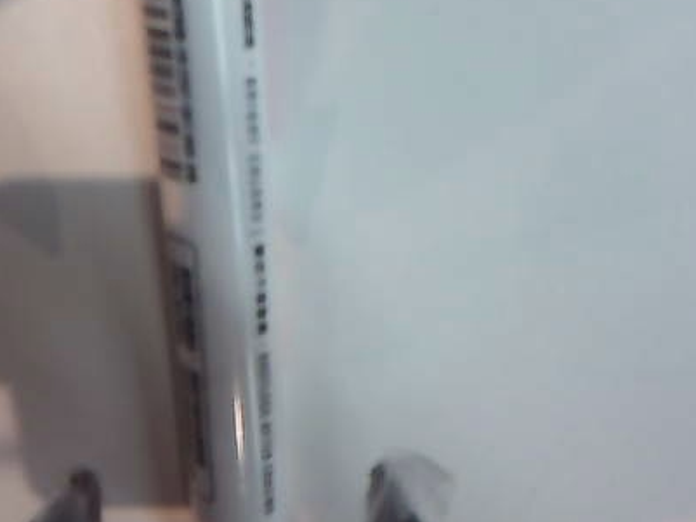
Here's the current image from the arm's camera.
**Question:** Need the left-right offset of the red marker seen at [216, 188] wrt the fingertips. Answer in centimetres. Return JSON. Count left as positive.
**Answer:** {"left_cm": 0.5}

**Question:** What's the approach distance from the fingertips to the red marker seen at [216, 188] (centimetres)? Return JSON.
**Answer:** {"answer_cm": 2.9}

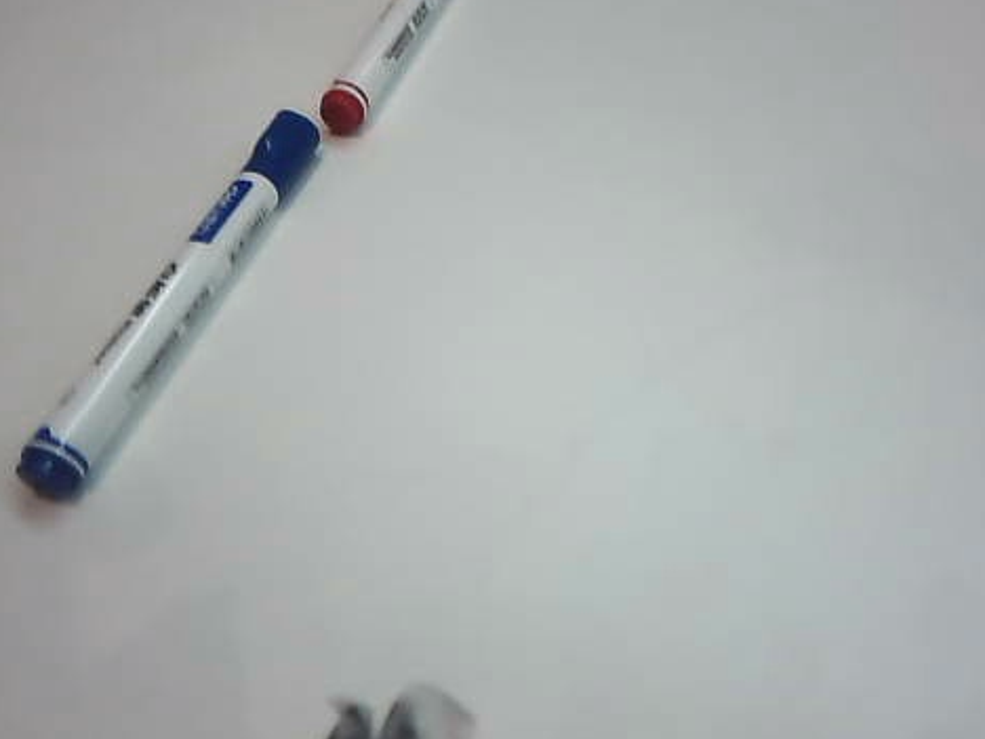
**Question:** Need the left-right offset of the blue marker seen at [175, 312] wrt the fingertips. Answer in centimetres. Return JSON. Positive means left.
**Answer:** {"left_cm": 7.5}

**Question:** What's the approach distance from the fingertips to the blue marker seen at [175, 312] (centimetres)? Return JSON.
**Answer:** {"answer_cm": 16.2}

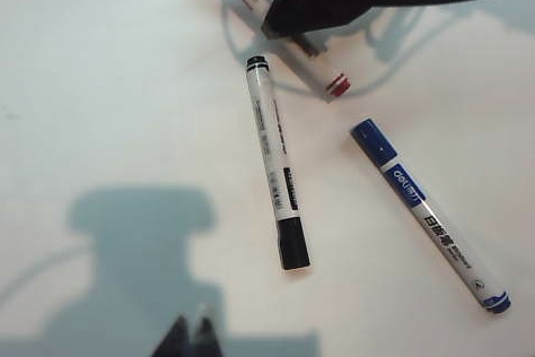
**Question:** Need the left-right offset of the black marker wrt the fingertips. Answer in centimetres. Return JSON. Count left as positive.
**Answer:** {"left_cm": -2.8}

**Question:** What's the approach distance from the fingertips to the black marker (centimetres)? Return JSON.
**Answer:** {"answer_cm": 22.7}

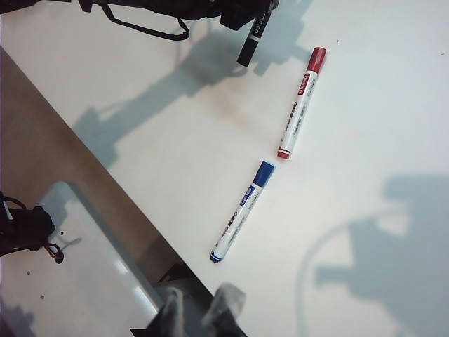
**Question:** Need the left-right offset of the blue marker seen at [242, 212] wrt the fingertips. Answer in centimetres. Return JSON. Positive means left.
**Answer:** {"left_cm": -2.1}

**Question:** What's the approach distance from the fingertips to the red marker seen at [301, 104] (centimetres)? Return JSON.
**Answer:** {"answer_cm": 31.8}

